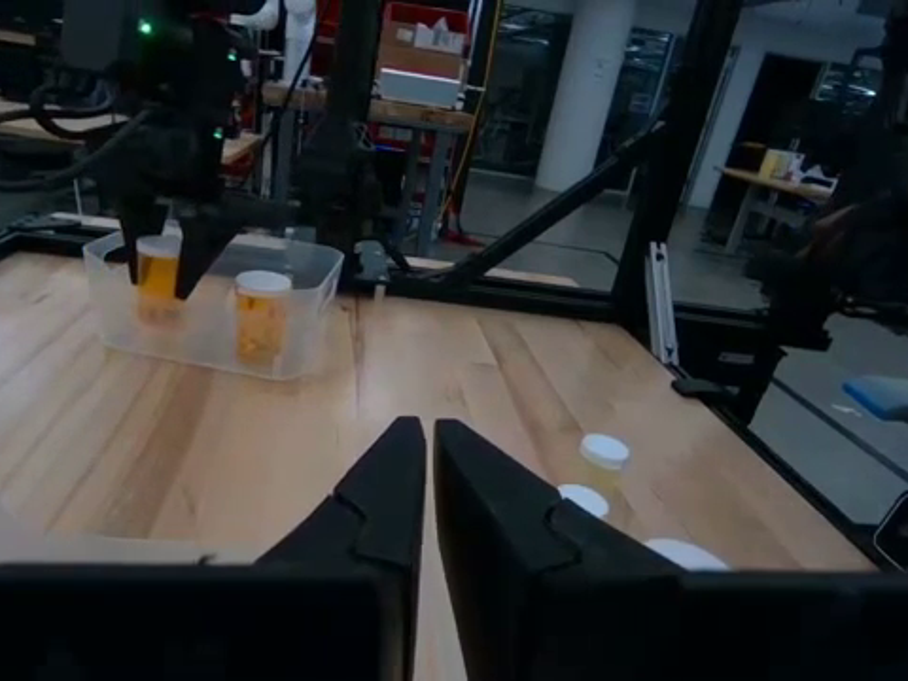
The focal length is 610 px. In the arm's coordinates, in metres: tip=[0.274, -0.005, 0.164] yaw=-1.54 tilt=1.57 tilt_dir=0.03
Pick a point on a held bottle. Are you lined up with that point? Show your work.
Held bottle: pixel (157, 269)
Spot straight below the gripper: below the picture
Offset right in the picture ≈ -0.185 m
Offset up in the picture ≈ 0.393 m
Picture right, in the arm's axes = (cos(yaw), sin(yaw)) = (cos(-1.54), sin(-1.54)) = (0.031, -1.000)
Picture up, in the arm's axes = (-sin(yaw), cos(yaw)) = (1.000, 0.031)
Move = offset right · picture right + offset up · picture up = -0.185 · (0.031, -1.000) + 0.393 · (1.000, 0.031) = (0.387, 0.197) m
New position = tip + move = (0.274, -0.005) + (0.387, 0.197) = (0.661, 0.192) m
Distance to move = √(0.387² + 0.197²) = 0.434 m
Lined up (within 0.02 m)? 0.434 ≥ 0.02, so no
